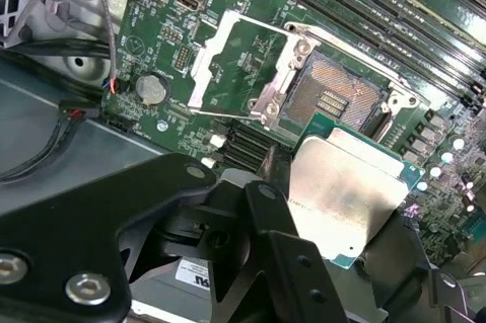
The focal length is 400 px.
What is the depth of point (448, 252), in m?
0.346
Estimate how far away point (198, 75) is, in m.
0.219
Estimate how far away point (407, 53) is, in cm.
25.6
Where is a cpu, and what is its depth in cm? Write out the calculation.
Location: (346, 192)
Endpoints: (291, 167), (386, 221)
Span in pixels = √((386 - 291)² + (221 - 167)²) = 109 px
True span ≈ 4.1 cm
Depth = focal length × true span / span in pixels = 400 × 4.1 / 109 = 15.0 cm
